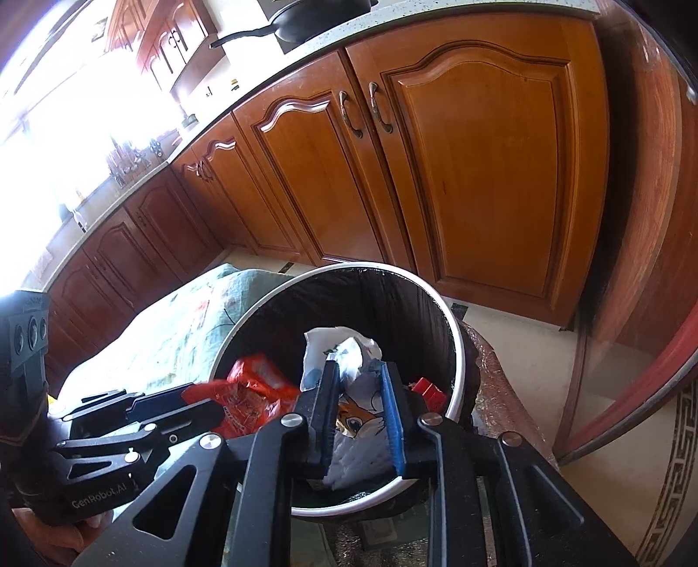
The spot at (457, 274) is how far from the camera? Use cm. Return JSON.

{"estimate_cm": 66.7}

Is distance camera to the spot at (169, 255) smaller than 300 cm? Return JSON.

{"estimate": true}

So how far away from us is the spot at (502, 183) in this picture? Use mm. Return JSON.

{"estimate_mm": 413}

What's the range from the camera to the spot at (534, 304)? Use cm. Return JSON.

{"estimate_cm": 56.8}

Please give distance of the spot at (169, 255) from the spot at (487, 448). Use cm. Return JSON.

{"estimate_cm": 171.5}

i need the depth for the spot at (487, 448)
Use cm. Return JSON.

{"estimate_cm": 6.5}

